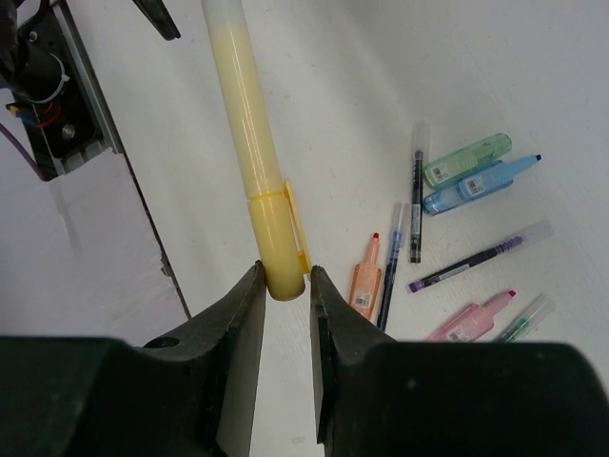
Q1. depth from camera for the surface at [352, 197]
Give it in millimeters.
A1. 389 millimeters

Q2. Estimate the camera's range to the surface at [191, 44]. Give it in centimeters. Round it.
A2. 45 centimeters

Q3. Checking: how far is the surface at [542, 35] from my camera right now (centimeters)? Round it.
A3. 36 centimeters

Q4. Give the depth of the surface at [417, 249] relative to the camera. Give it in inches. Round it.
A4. 14 inches

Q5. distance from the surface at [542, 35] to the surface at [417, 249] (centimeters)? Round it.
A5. 25 centimeters

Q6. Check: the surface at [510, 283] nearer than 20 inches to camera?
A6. Yes

